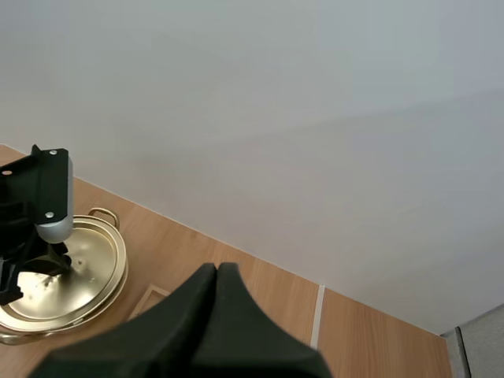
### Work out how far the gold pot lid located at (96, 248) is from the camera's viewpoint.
456 millimetres

